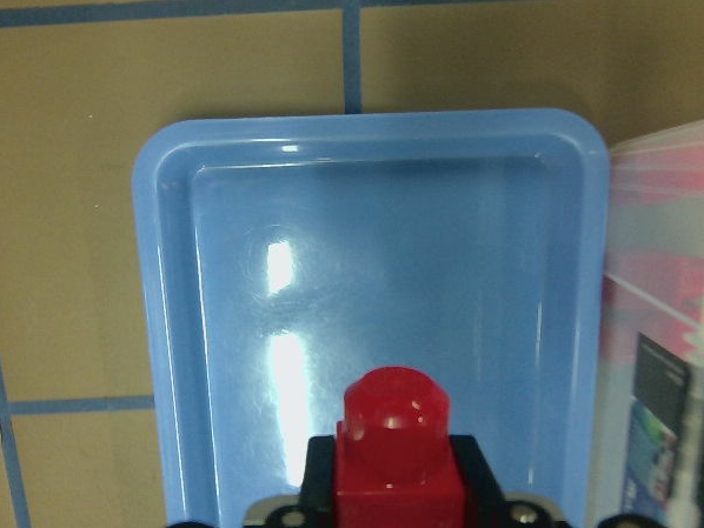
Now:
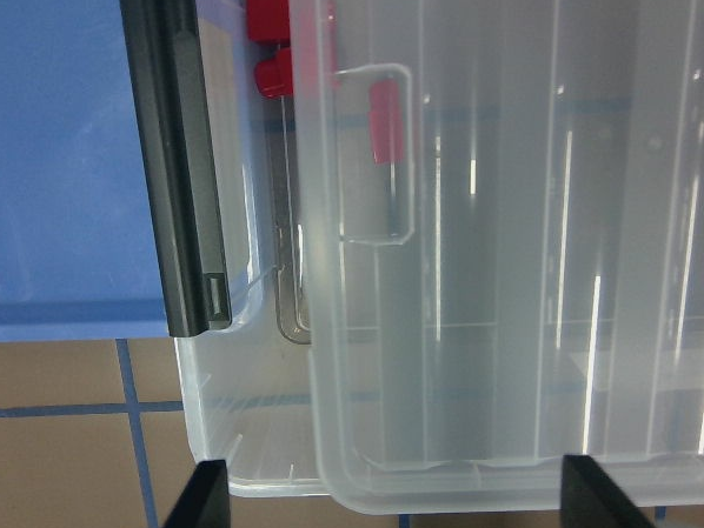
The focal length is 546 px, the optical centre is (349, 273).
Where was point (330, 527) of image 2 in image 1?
out of view
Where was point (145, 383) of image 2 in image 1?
out of view
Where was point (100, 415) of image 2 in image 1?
out of view
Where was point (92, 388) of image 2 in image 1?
out of view
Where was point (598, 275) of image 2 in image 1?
out of view
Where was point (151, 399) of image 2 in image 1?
out of view
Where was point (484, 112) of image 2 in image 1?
out of view
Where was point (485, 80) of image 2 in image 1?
out of view
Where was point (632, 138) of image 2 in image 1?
out of view
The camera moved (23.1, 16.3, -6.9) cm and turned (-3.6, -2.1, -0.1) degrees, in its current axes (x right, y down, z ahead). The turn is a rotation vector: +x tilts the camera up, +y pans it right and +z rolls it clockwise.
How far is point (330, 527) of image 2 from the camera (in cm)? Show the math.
Match in image 1: out of view, so can't triangulate
Depth by eye ~ 51.9 cm
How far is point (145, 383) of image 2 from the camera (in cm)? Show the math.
Match in image 1: out of view, so can't triangulate
Depth by eye ~ 48.4 cm
